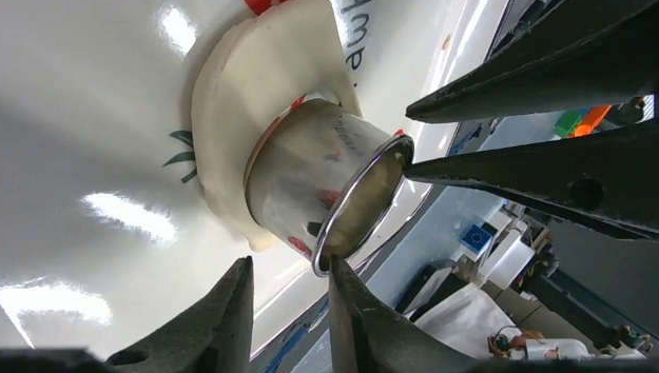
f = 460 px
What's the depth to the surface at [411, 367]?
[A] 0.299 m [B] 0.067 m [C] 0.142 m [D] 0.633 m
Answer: [B] 0.067 m
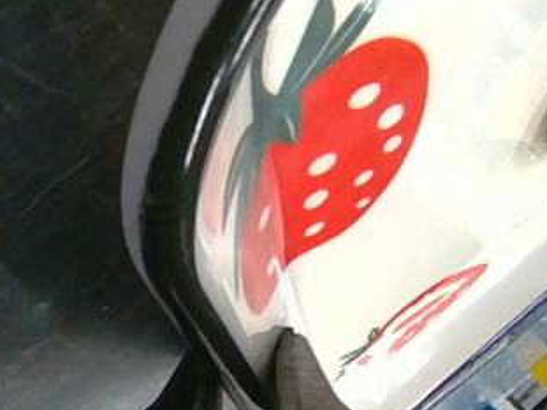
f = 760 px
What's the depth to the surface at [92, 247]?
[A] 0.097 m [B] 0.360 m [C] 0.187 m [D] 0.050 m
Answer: [A] 0.097 m
